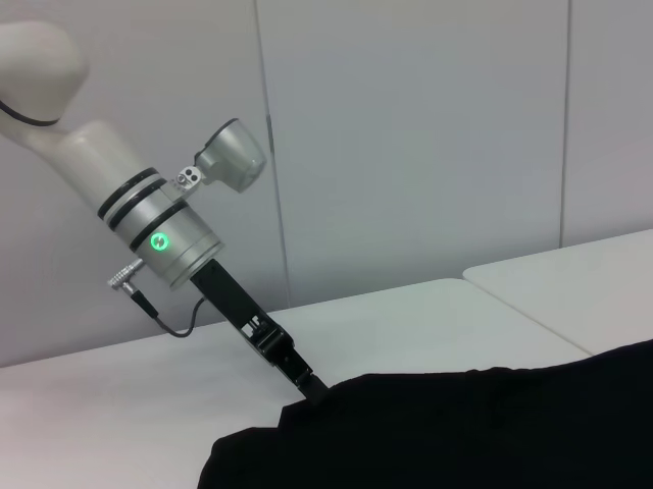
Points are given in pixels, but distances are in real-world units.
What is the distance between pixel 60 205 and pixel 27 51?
0.325 metres

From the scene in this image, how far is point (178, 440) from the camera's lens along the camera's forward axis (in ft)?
1.697

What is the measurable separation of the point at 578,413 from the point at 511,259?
15.00 inches

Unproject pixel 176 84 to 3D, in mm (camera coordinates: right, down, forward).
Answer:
(-177, -184, 703)

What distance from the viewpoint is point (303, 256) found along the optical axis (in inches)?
31.93

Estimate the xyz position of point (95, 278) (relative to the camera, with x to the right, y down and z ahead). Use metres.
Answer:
(-0.282, 0.038, 0.740)

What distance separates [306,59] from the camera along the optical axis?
72.9 centimetres

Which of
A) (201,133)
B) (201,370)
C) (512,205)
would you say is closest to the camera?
(201,370)

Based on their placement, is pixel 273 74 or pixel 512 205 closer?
pixel 273 74

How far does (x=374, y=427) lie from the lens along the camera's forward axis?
19.43 inches

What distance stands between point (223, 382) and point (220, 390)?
1.5cm

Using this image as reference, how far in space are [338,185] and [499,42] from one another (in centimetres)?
26.9

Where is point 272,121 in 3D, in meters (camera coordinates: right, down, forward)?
(-0.072, -0.151, 0.743)

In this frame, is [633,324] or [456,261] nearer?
[633,324]

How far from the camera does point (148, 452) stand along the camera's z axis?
0.505m

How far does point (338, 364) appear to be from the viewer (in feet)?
2.021

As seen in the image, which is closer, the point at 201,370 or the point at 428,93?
the point at 201,370

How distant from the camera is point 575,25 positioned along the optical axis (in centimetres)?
79.8

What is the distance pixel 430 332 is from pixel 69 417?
1.187ft

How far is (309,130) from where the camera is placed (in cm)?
75.8

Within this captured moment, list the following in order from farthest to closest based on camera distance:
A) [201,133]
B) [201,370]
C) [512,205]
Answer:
[512,205], [201,133], [201,370]

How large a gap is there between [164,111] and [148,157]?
0.057 meters

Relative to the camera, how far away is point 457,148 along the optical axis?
813mm
